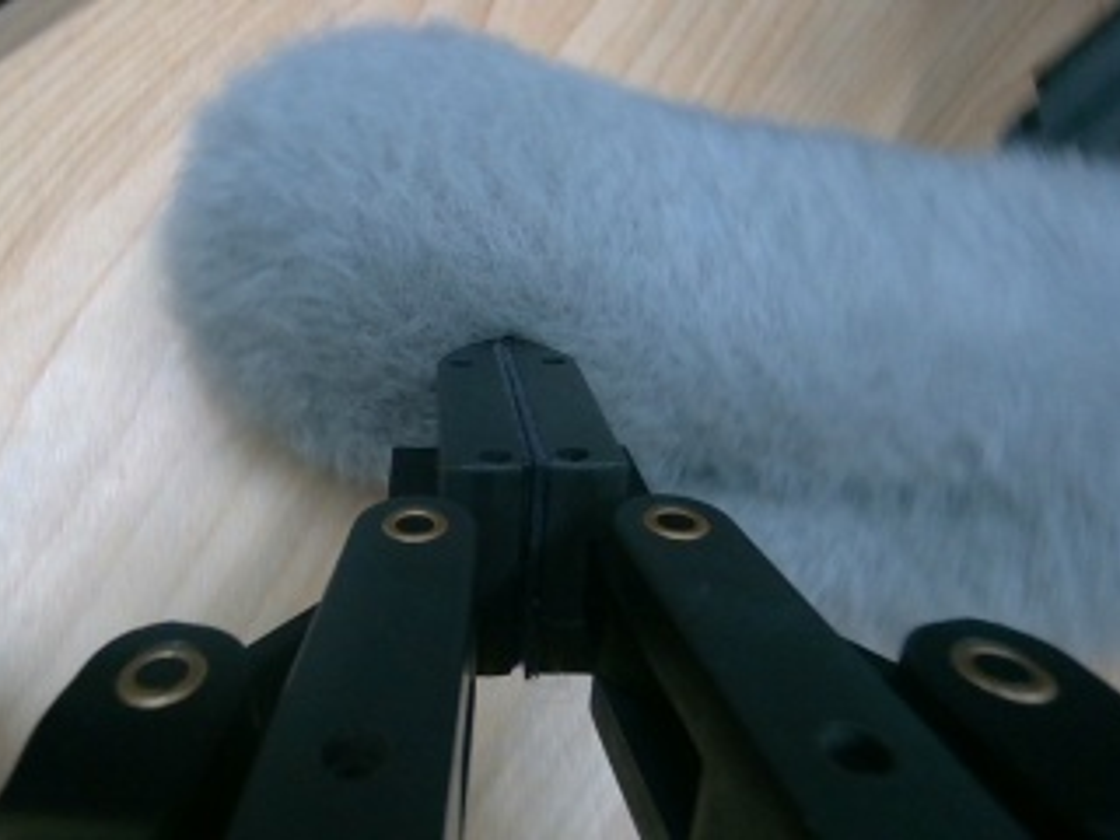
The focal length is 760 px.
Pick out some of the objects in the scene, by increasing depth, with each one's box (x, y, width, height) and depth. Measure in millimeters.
1. black plastic part: [609, 497, 417, 343]; 56 mm
2. black plastic part: [228, 497, 248, 343]; 57 mm

